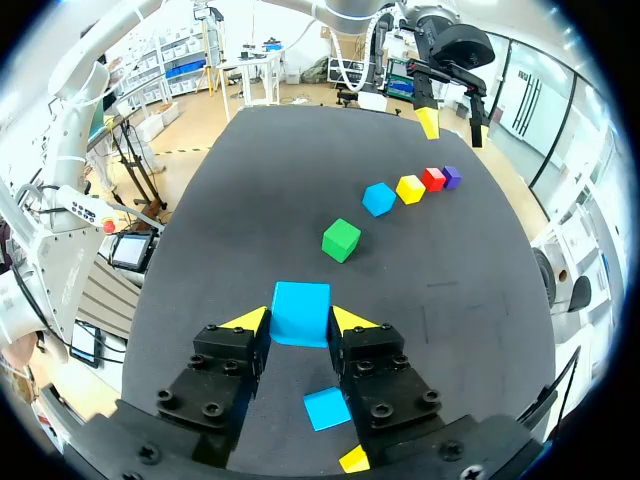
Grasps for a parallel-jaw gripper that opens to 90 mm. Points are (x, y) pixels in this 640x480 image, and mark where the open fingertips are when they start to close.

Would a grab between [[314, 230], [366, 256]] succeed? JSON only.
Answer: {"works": true}

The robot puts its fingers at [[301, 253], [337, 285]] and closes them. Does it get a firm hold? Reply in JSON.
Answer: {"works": false, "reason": "misses"}

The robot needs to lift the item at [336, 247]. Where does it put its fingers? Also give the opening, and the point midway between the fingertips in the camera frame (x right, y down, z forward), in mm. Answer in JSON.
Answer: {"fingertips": [[321, 232], [358, 257]], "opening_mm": 52, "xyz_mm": [38, 14, 237]}

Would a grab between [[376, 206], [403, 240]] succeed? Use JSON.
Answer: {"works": false, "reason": "finger_hits_object"}

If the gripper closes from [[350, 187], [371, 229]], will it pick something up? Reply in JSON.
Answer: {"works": false, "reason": "slips"}

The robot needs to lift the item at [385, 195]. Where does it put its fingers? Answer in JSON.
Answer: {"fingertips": [[364, 185], [389, 225]]}

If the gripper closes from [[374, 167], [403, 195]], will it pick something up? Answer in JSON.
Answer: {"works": false, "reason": "finger_hits_object"}

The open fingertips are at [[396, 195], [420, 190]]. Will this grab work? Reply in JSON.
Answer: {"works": true}

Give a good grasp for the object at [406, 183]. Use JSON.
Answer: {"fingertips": [[396, 182], [423, 201]]}

